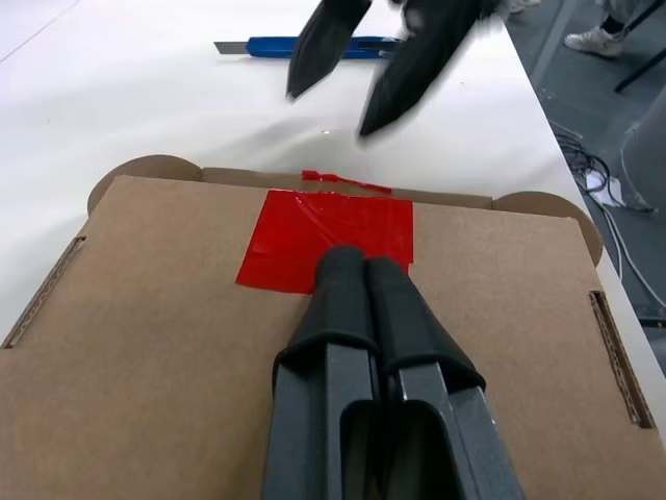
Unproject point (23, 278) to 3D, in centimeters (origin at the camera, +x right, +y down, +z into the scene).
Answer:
(-13.7, 1.2, 18.0)

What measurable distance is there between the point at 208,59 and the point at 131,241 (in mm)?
237

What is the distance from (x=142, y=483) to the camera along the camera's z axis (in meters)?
0.08

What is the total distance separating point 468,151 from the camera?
24.1 cm

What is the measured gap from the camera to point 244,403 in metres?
0.09

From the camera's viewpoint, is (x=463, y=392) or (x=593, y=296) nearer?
(x=463, y=392)

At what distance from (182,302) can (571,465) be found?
94 mm

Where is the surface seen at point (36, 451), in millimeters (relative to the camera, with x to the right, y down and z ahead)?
(-60, 40, 82)

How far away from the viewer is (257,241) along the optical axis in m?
0.12

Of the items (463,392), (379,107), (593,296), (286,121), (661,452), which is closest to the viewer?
(463,392)

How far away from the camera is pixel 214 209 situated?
128 mm

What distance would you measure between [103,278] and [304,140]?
15.6cm

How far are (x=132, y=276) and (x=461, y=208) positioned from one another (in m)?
0.10

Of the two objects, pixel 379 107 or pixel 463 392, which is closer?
pixel 463 392

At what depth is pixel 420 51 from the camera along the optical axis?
0.512 ft

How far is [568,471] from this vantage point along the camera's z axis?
80mm

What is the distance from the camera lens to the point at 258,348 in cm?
9.6

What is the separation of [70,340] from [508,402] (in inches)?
4.05

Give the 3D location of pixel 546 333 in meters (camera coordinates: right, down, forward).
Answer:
(0.053, 0.020, 0.101)

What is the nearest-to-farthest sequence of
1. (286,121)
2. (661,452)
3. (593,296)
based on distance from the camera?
(661,452), (593,296), (286,121)

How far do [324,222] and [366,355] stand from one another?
0.226 ft

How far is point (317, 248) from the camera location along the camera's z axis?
0.12 metres

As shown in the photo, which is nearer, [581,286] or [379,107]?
[581,286]
